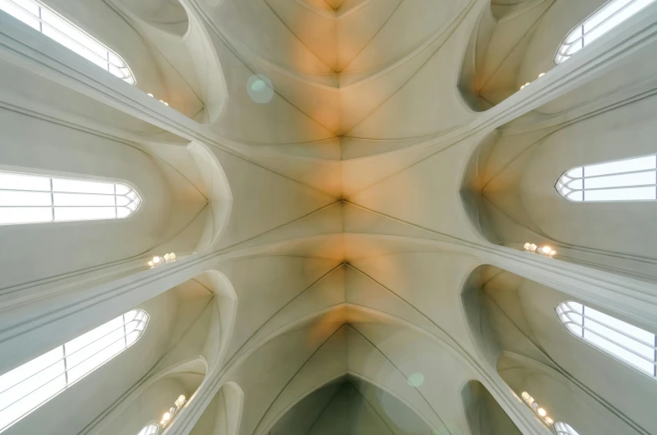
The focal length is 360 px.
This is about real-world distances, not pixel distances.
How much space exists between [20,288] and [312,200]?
731 cm

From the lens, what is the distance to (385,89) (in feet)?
33.6

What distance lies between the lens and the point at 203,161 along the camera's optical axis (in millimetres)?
8641

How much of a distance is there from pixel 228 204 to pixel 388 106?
17.7ft

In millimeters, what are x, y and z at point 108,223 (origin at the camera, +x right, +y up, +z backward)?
(-4452, -127, -7230)

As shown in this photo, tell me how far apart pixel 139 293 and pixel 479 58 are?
8507mm

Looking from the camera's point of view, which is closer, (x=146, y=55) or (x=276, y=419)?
(x=146, y=55)

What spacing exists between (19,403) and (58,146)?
4.31 metres

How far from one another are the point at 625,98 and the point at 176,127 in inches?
319

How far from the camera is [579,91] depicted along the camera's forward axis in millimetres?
6906

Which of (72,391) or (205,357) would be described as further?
(205,357)

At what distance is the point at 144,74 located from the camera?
7812 mm

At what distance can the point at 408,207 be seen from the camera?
10.4 metres

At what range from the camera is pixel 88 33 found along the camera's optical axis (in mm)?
6652

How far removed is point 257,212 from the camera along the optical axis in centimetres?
998

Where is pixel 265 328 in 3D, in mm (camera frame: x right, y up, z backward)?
(-1763, -3114, -10039)

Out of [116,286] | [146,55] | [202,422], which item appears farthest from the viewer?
[202,422]

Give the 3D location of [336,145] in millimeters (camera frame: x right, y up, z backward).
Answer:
(241, 2286, -11422)

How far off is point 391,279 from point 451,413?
12.7ft

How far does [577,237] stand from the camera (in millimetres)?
7355

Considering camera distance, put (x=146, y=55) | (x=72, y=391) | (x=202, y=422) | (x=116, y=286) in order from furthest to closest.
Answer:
(x=202, y=422) > (x=146, y=55) > (x=72, y=391) > (x=116, y=286)

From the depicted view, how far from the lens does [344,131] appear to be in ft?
38.0

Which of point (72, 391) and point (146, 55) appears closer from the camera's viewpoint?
point (72, 391)
